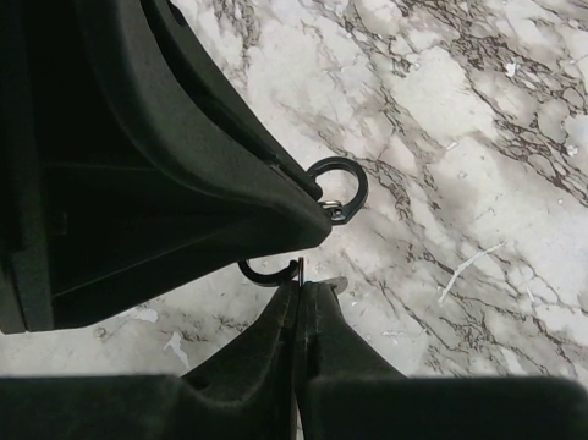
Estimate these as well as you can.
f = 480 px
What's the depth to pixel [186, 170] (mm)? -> 76
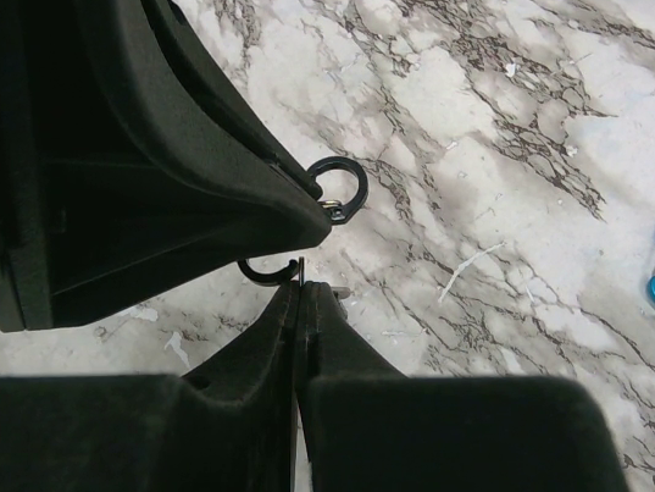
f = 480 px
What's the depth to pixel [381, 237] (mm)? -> 234
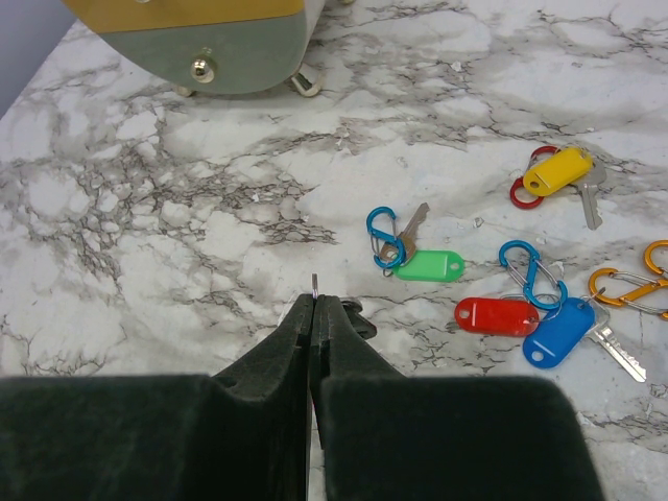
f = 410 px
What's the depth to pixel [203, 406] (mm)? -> 33
